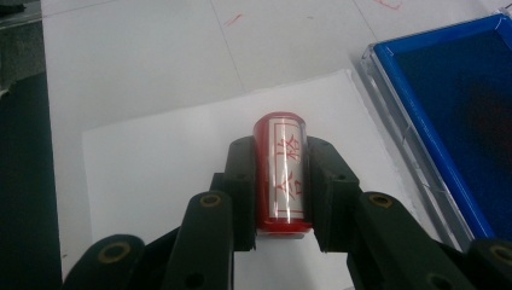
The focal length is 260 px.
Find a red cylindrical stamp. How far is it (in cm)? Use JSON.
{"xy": [279, 128], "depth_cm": 9.2}
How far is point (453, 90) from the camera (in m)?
0.137
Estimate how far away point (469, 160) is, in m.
0.124
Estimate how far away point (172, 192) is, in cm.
12.9
